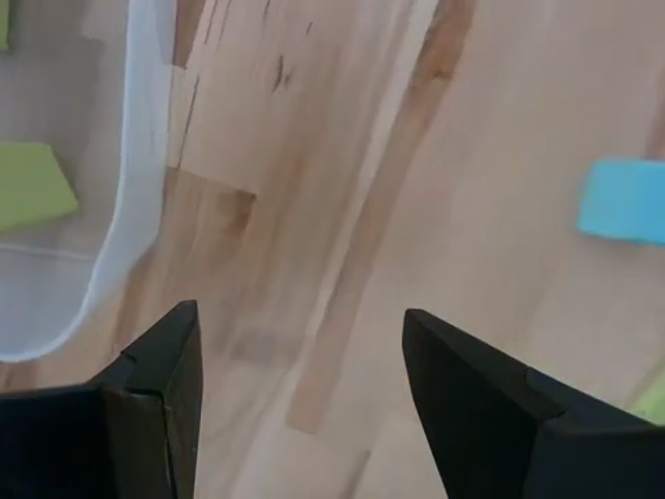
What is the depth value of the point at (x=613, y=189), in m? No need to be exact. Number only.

0.18

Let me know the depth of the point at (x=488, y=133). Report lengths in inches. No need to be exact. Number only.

7

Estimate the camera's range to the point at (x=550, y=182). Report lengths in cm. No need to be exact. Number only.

19

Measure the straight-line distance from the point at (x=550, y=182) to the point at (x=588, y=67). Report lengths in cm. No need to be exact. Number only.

4

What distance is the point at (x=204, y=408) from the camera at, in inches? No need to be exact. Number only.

8

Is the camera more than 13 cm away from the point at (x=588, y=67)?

Yes

